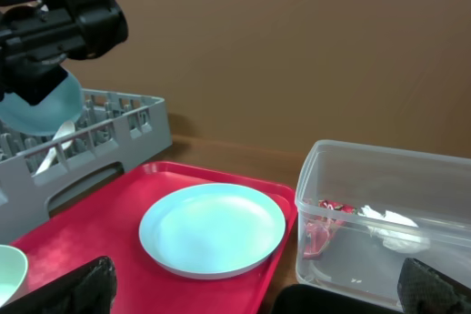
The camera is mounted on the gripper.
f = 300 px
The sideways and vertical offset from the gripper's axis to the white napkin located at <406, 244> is 130 mm to the right and 100 mm down.
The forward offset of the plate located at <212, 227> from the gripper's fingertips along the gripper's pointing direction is 251 mm.
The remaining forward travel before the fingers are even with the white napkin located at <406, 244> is 133 mm.
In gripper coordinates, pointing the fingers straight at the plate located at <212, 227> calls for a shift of 62 mm to the left and 172 mm down.
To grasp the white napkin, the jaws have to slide right.
